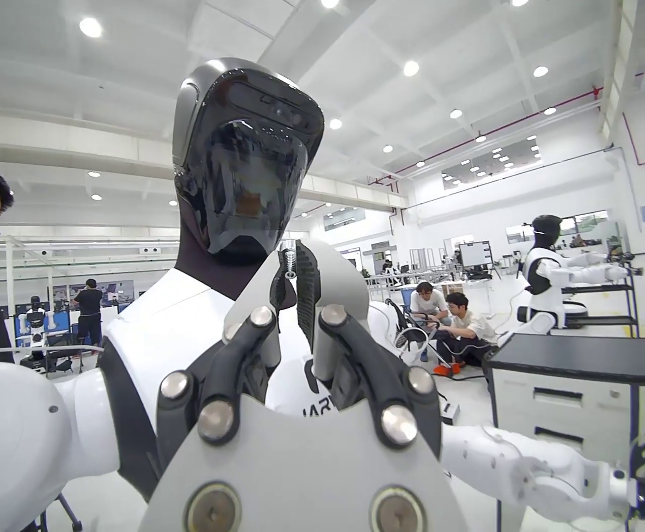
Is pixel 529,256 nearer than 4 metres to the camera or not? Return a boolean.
True
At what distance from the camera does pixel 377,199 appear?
6.96 metres
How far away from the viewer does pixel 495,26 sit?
3.00 metres
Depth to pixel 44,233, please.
4.88 metres
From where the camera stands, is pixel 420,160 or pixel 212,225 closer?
Pixel 212,225
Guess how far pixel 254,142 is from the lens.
0.25 metres
